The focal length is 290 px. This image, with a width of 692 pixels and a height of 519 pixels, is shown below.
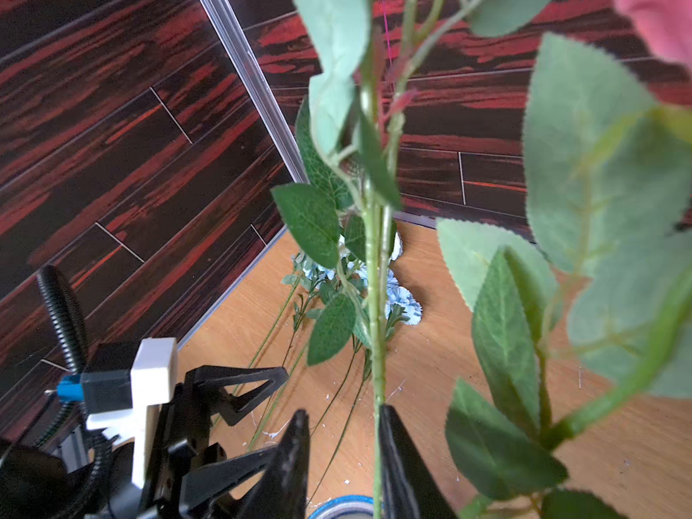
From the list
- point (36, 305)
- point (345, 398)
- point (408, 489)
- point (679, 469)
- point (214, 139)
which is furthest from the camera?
point (214, 139)

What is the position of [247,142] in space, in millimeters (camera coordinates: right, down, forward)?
(-245, -270, 705)

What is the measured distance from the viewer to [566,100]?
0.078 metres

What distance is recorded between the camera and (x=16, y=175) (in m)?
0.436

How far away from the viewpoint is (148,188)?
1.885ft

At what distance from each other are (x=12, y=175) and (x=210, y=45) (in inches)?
16.00

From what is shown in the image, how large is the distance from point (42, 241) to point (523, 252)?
696mm

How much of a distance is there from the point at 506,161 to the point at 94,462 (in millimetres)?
538

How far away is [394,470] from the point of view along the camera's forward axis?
6.8cm

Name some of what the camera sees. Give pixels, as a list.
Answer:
- thin green stalk (373, 315)

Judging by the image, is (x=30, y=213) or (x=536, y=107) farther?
(x=30, y=213)

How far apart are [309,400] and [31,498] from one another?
0.332 m

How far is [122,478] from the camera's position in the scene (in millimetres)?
202

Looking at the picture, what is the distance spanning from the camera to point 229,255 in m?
0.758

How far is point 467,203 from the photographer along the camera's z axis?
1.740ft

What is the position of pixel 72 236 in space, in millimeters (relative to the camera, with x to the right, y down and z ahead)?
(-497, -39, 509)

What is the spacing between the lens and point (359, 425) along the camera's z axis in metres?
0.420

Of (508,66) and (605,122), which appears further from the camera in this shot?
(508,66)
